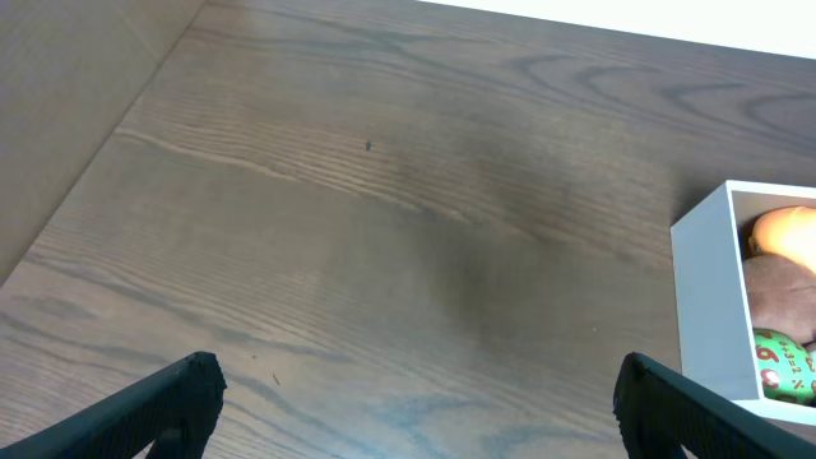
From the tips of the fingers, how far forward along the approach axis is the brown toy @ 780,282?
Looks like 22.0 cm.
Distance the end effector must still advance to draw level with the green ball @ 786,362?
Around 17.1 cm forward.
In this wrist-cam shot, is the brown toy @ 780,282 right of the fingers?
yep
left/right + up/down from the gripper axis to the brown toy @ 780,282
It's 31.1 cm right and 11.9 cm down.
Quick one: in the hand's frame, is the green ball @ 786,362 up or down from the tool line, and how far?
Shift 16.1 cm down.
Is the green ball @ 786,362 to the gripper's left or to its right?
Right, no doubt.
